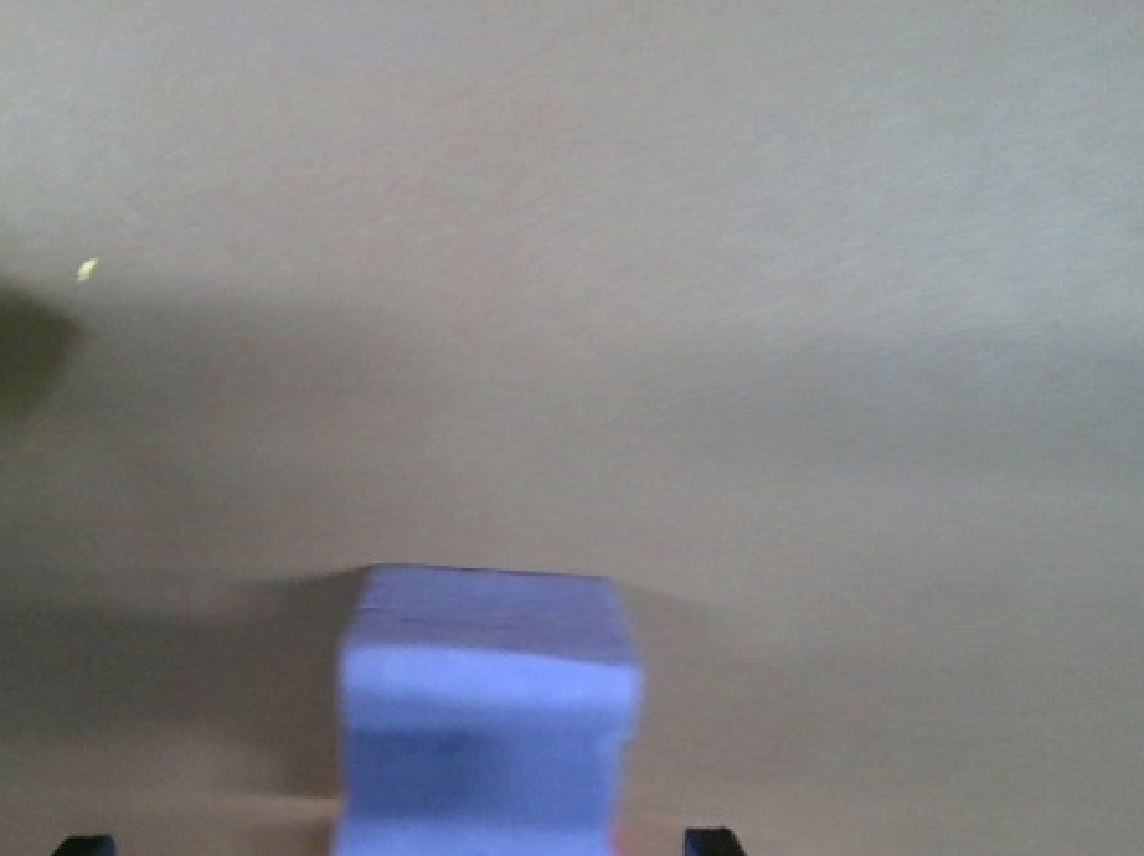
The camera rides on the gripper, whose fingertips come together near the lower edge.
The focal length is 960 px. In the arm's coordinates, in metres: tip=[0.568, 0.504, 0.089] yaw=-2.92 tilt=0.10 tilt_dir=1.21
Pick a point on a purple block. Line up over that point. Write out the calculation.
Purple block: at (492, 683)
Going straight down, the gripper lands at: (420, 765)
Gap right in the image ≈ 0.015 m
Gap up in the image ≈ 0.018 m
Image right, in the arm's axes = (cos(yaw), sin(yaw)) = (cos(-2.92), sin(-2.92)) = (-0.976, -0.220)
Image up, in the arm's axes = (-sin(yaw), cos(yaw)) = (0.220, -0.976)
Move = gap right × image right + gap up × image up = 0.015 × (-0.976, -0.220) + 0.018 × (0.220, -0.976) = (-0.011, -0.021) m
Goal = tip + move = (0.568, 0.504) + (-0.011, -0.021) = (0.557, 0.483) m
Distance to move = √((-0.011)² + (-0.021)²) = 0.024 m
Lined up already (within 0.02 m)? 0.024 ≥ 0.02, so no
